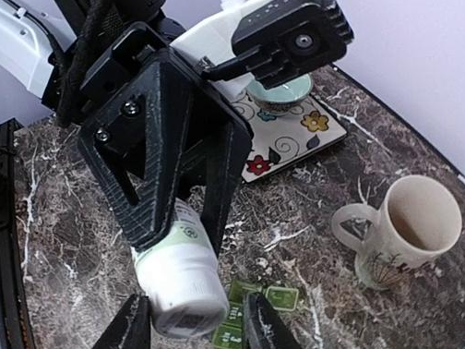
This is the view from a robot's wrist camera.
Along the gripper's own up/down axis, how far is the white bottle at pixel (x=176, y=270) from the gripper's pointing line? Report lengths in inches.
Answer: 0.4 inches up
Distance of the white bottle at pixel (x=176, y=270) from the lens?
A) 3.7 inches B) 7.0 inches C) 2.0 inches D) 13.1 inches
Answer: A
